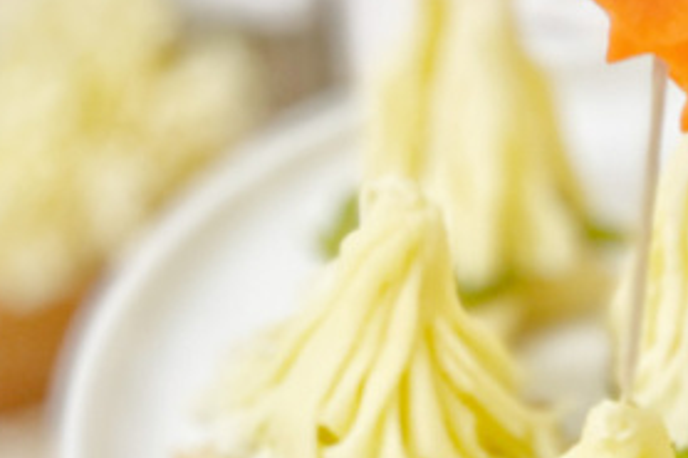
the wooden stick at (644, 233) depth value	341 mm
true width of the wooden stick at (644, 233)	2 mm
